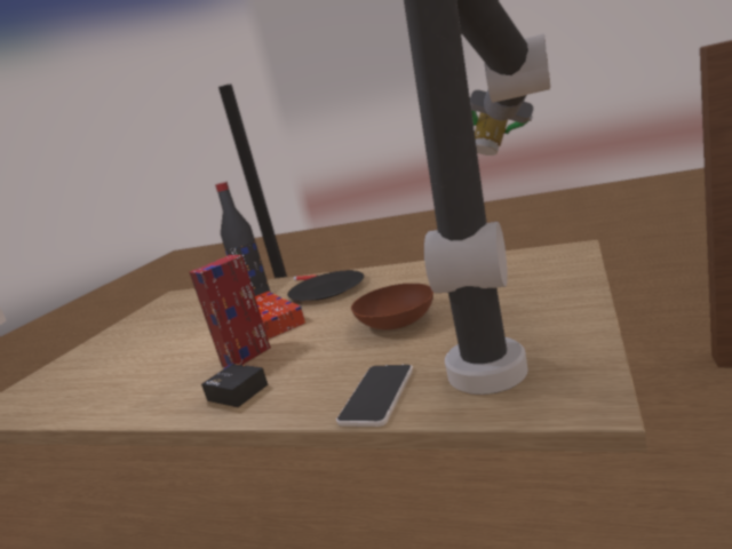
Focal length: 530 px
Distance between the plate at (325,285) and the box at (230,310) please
38.8 cm
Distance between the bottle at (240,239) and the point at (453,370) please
70.9 cm
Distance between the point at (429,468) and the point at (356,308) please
102.3 cm
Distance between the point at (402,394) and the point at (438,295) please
36.6 cm
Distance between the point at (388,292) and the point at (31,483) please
213.7 cm
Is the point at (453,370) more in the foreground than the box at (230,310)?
yes
